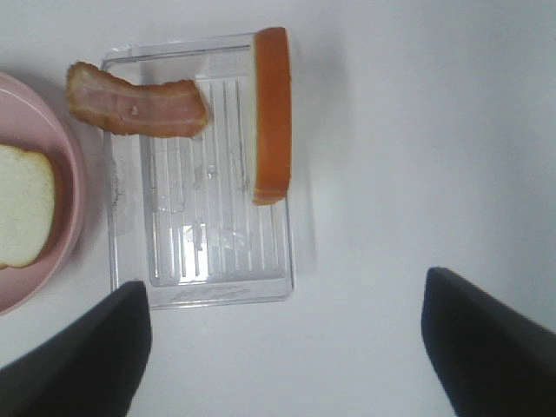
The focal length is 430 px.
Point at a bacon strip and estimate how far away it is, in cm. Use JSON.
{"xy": [167, 110], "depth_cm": 35.9}
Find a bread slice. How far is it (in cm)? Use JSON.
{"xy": [28, 186], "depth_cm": 35.0}
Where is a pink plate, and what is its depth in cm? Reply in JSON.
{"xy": [29, 126], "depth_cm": 36.7}
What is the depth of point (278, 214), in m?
0.356
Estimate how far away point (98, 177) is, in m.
0.372
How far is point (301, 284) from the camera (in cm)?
35.6
